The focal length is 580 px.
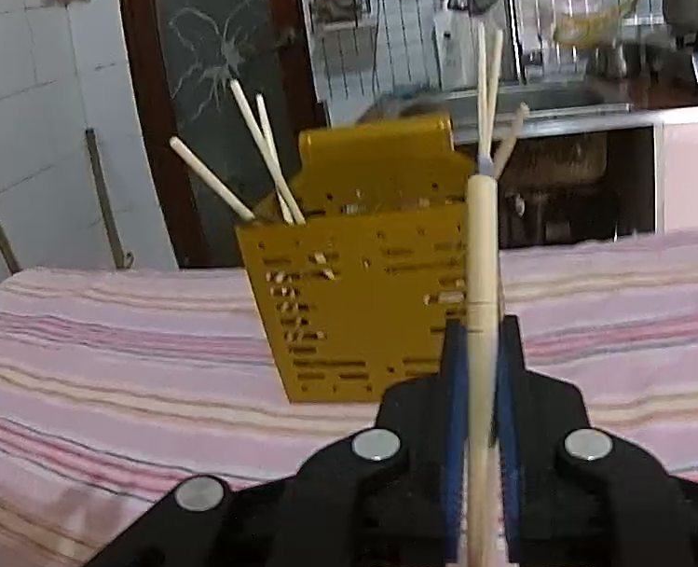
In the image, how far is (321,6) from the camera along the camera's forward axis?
1348mm

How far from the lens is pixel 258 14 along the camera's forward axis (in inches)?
61.74

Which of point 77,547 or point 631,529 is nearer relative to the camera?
point 631,529

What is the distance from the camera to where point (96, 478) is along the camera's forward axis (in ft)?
1.134

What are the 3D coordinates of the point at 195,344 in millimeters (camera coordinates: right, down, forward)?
(-133, 55, 481)

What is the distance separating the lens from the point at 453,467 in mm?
83

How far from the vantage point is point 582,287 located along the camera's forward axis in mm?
426

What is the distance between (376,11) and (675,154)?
92.0 cm

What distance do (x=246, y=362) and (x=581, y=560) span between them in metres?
0.393

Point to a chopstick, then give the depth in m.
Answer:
[483,411], 0.105 m

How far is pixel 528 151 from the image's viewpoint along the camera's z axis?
1081 mm

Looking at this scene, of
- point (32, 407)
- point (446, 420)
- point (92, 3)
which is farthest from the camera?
point (92, 3)

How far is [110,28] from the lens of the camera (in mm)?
1674

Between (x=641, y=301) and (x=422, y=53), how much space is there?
1.283 meters

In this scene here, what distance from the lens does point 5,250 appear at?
4.732 feet

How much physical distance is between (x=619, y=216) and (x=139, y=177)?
60.73 inches

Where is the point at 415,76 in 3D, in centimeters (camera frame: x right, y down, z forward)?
(17.6, -57.6, 153.0)

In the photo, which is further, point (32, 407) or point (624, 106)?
point (624, 106)
